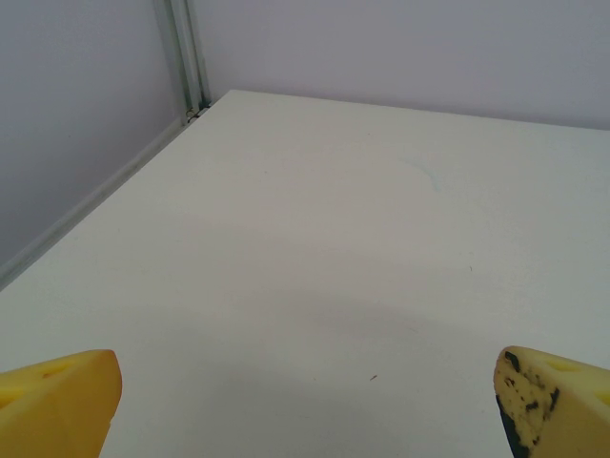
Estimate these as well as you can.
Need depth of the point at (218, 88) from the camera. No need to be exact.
51 cm.

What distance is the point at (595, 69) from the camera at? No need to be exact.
Close to 37 cm.

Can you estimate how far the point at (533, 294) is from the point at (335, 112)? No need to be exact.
It comes to 28 cm.

